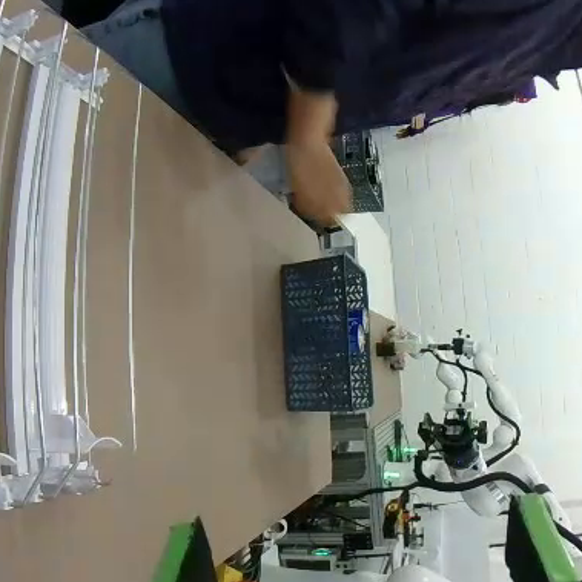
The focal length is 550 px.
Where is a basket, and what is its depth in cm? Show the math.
Position in the image: (326, 295)
Edge pixels: (321, 258), (330, 411)
Apparent size = sqrt((330 - 321)**2 + (411 - 258)**2) = 153 px
Actual size ~ 27.2 cm
Depth = focal length * actual size / apparent size = 550 * 27.2 / 153 = 97.8 cm
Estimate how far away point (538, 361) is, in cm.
436.0
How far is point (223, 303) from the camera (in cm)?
78.1
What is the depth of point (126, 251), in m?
0.543
